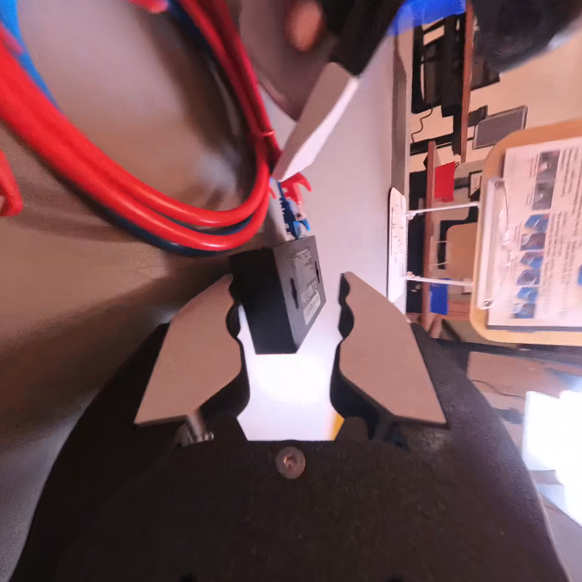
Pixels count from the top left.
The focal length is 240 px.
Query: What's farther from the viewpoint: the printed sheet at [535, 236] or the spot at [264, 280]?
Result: That would be the printed sheet at [535, 236].
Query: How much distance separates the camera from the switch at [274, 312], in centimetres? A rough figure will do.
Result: Roughly 12 cm.
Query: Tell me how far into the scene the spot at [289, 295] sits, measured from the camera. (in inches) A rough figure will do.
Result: I'd estimate 5 in.
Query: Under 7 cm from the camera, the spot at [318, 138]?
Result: no
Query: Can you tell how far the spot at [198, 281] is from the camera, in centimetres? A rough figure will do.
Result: Close to 13 cm.
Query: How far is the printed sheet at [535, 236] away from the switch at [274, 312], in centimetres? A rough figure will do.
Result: approx 49 cm
